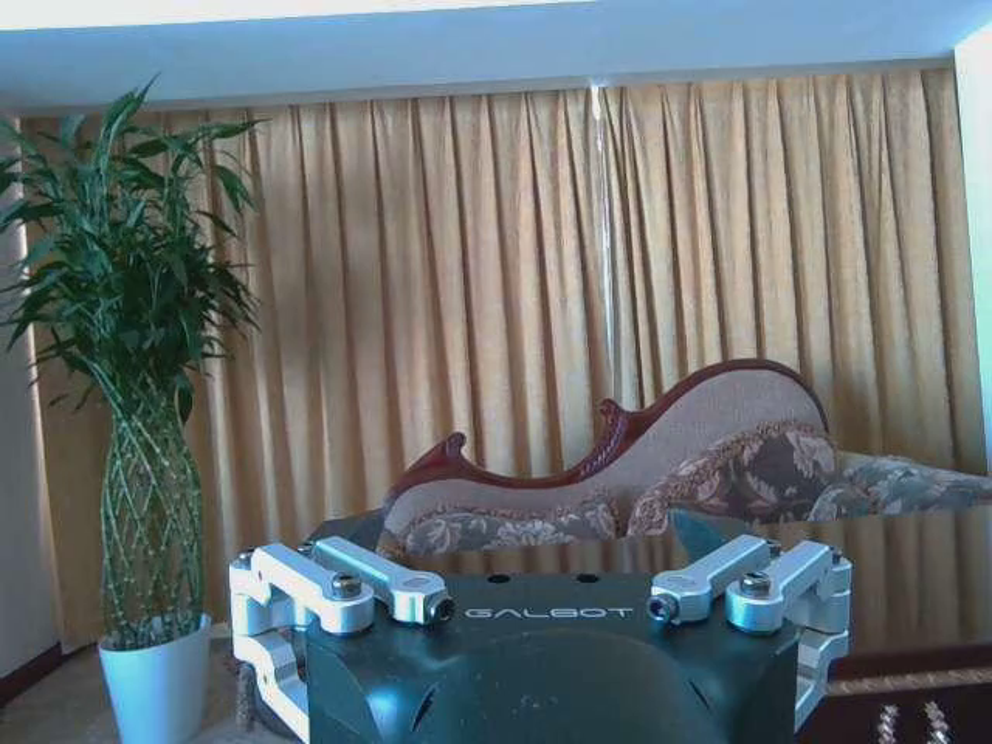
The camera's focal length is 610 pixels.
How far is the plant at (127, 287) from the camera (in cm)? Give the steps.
True size ≈ 172.6 cm
Edge pixels: (127, 93), (127, 648)
Apparent size = 648 - 93 = 555 px
Distance from the camera = focal length * true size / apparent size = 610 * 172.6 / 555 = 189.7 cm
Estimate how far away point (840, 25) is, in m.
2.243
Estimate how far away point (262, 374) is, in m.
2.687
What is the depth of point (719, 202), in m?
2.824
